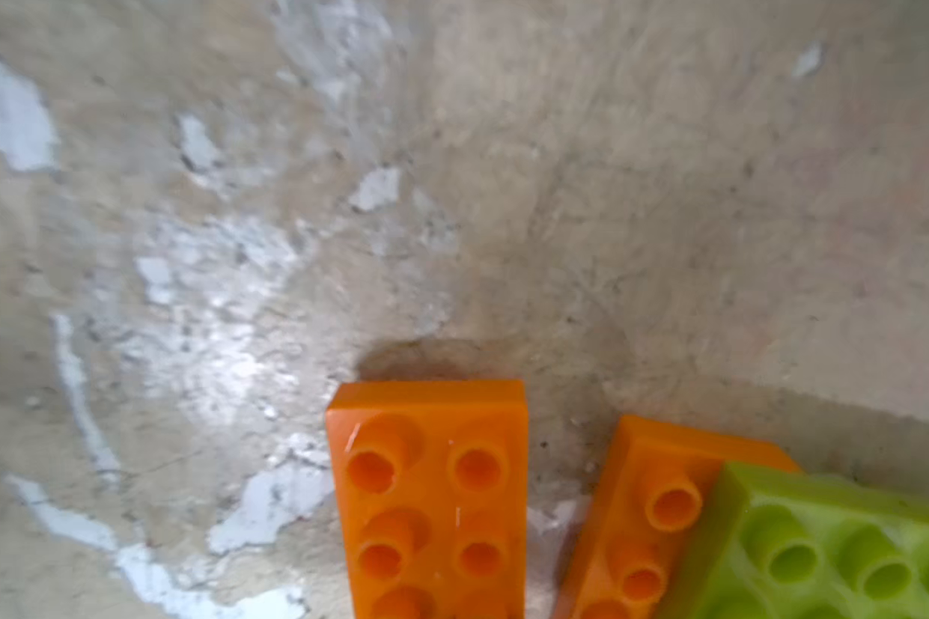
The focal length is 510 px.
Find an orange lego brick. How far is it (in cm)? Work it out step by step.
Location: (427, 441)
Edge pixels: (346, 553), (524, 550)
Apparent size = √((524 − 346)² + (553 − 550)²) = 178 px
Physical size ≈ 3.0 cm
Distance = focal length × physical size ÷ apparent size = 510 × 3.0 ÷ 178 = 8.6 cm
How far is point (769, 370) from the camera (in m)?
0.091
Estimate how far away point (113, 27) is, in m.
0.070
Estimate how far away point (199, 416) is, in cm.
9.3
